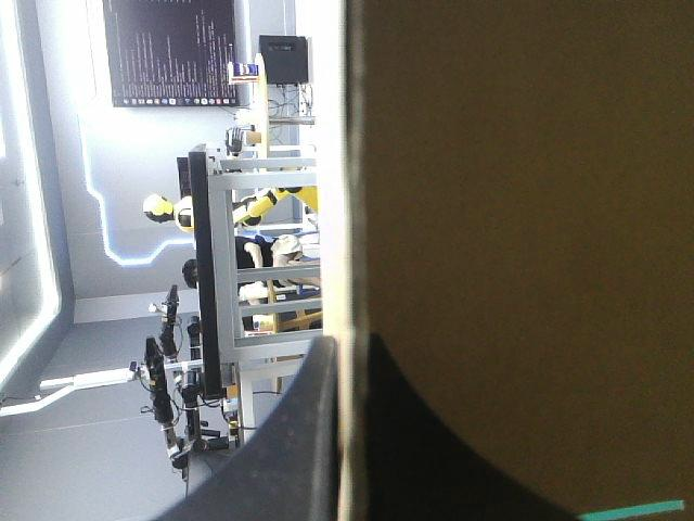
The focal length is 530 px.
The distance between the lens and point (98, 213) is 5.1 m.
Point (82, 491) is at a depth of 3.2 m.
For point (209, 181) versus point (153, 500), closer to the camera is point (209, 181).
In the real scene, point (153, 500) and point (97, 183) are separated by 3.0 m, point to point.
In this image, the depth of point (219, 185) is roughly 1.7 m.
Point (219, 185) and point (31, 264) are 3.7 m apart.
From the look of it, point (97, 183) is 5.0 m from the camera.
From the lens, point (31, 264) is about 4.6 m away.
